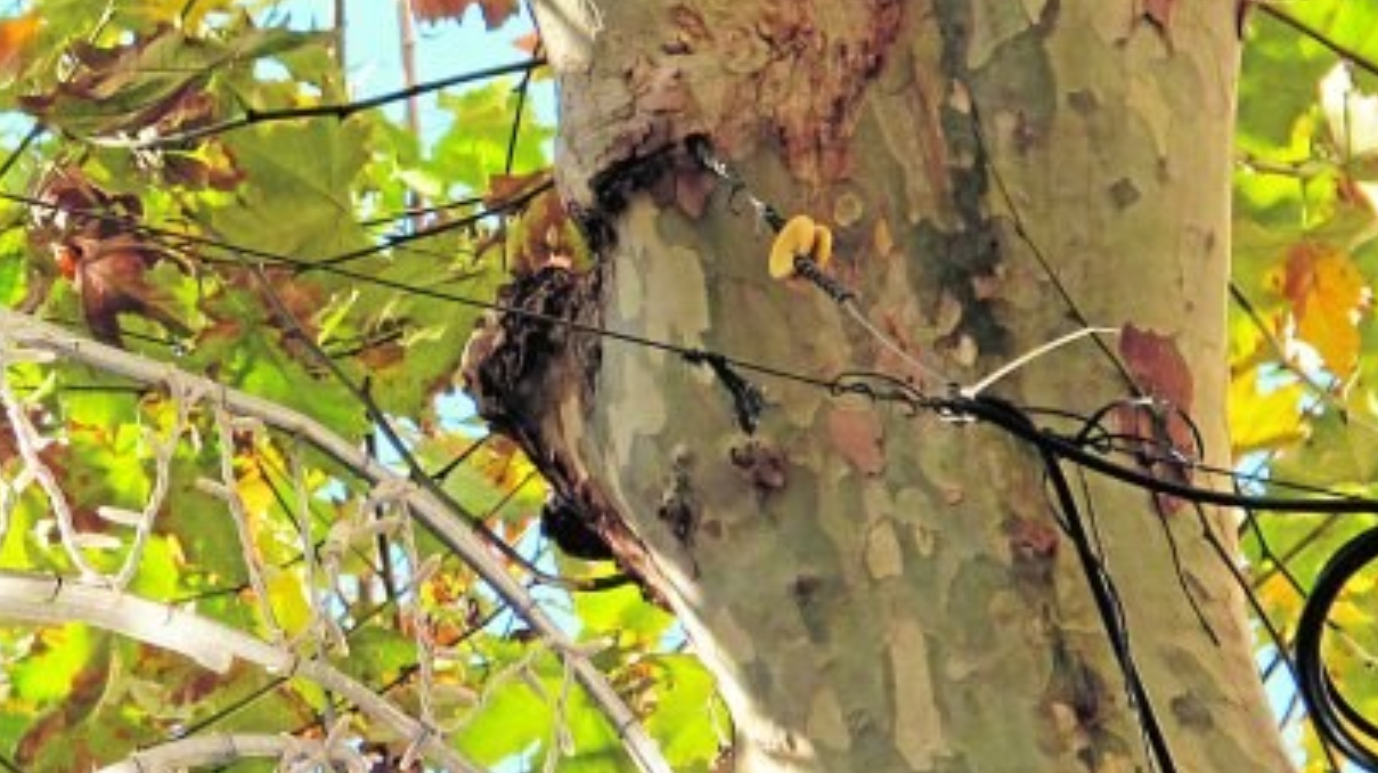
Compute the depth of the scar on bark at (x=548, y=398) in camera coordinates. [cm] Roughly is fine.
232cm
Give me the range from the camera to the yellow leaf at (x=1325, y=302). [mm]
3124mm
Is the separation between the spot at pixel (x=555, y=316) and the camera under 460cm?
yes
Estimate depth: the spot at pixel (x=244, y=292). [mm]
2980mm
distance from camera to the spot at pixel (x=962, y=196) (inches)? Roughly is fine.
89in
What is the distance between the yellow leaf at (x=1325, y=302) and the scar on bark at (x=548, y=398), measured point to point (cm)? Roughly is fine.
102cm
